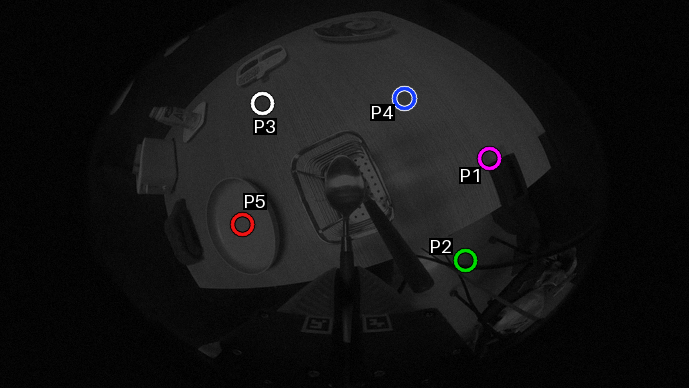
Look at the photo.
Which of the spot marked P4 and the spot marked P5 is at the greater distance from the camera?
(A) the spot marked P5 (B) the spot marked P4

A

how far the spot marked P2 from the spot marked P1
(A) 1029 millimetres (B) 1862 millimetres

A

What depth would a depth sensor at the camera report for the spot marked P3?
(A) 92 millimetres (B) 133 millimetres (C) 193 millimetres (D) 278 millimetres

D

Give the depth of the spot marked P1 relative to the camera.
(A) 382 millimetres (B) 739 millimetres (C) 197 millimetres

C

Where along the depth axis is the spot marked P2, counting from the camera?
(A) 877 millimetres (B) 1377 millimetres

A

